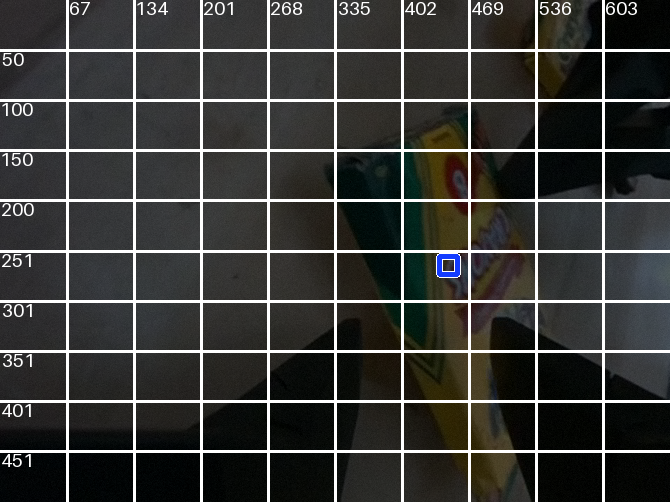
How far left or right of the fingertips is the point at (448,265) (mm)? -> right 6
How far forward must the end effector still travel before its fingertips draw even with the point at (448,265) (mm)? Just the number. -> 15
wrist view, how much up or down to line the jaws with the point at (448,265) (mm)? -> up 12
